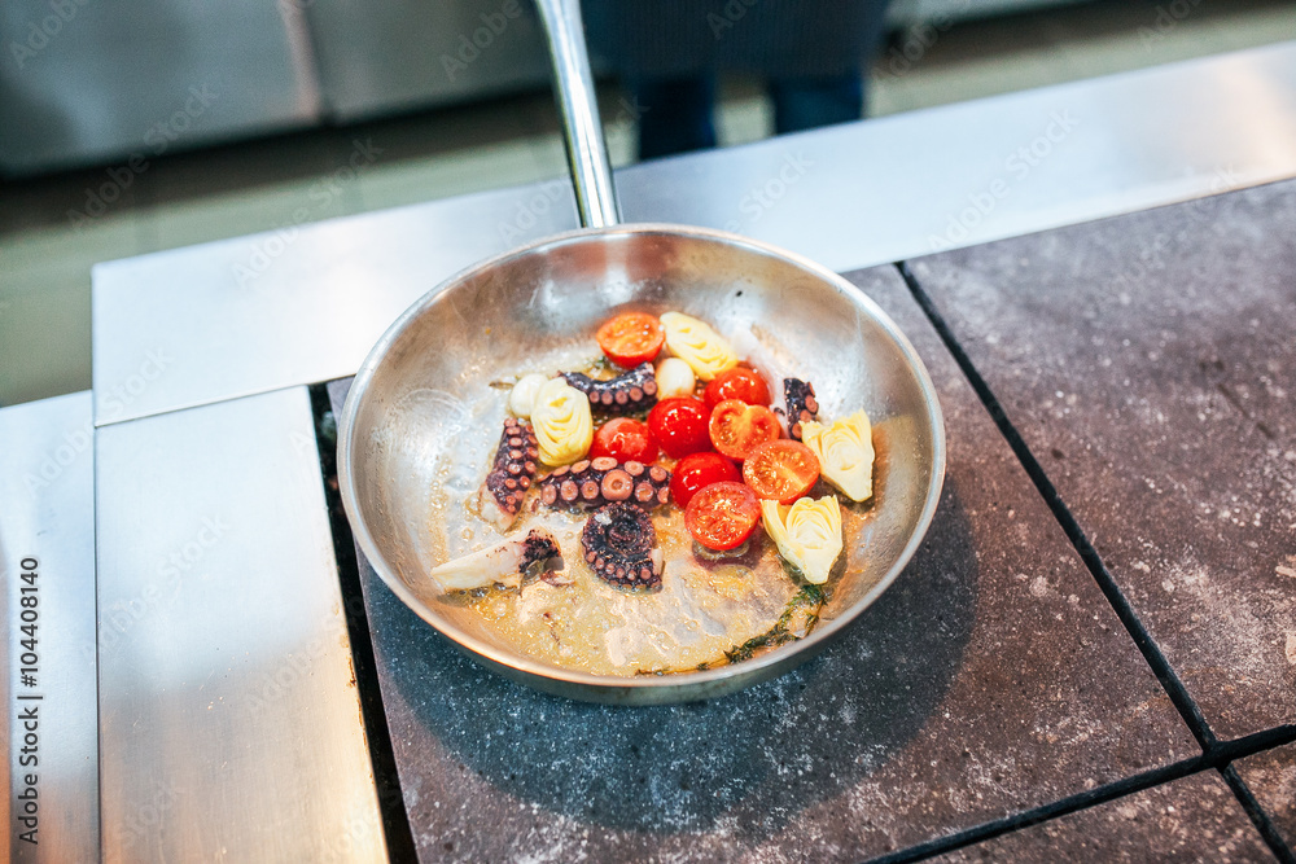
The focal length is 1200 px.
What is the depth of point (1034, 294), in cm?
77.0
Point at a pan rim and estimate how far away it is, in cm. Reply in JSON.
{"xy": [674, 679], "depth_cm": 51.6}
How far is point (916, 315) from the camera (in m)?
0.752
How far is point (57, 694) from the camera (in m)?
0.618
